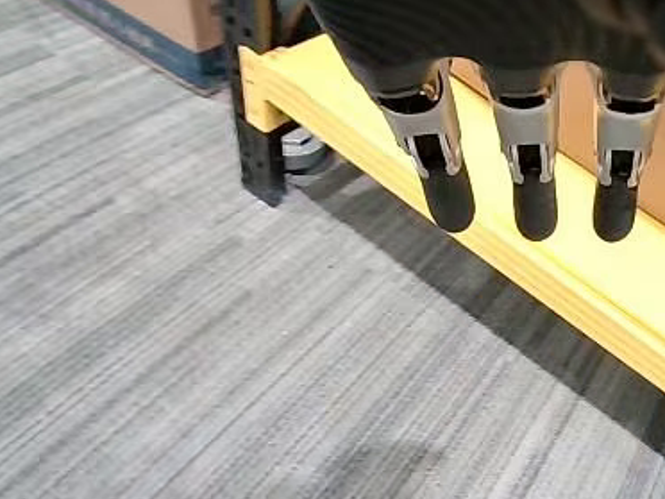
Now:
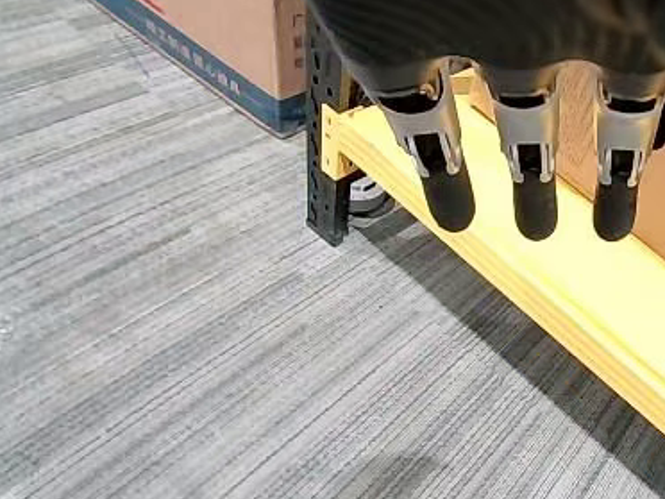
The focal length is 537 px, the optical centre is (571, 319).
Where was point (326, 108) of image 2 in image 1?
[244, 50]
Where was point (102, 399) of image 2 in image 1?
[38, 382]
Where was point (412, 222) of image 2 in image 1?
[356, 176]
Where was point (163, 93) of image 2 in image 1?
[70, 56]
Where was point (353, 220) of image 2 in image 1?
[291, 178]
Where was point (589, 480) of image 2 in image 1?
[561, 423]
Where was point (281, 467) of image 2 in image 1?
[241, 436]
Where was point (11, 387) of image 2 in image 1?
out of view
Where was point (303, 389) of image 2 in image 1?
[255, 355]
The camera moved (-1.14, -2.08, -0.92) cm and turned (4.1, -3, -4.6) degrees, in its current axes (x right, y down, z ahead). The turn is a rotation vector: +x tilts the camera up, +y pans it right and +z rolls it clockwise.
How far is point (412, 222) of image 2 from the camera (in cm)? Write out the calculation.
Match in image 1: (356, 176)
Lens distortion: small
With the camera's turn undone = (356, 176) rotated by (-4.1, 3, 4.6) degrees = (401, 204)
Parallax in y = 204 − 222 = -18 px
Pixels from centre = 204 − 319 = -115 px
Depth = (focal length × move down − pixels from centre × move ahead) ÷ parallax = (537 × (-2.08) − (-115) × (-0.92)) ÷ (-18) = (-1116.96 − 105.8) ÷ (-18) = -1222.76 ÷ (-18) = 67.9 cm
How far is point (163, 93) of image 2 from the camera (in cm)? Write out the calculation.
Match in image 1: (70, 56)
Lens distortion: too large to triangulate
Depth ≈ 65.8 cm
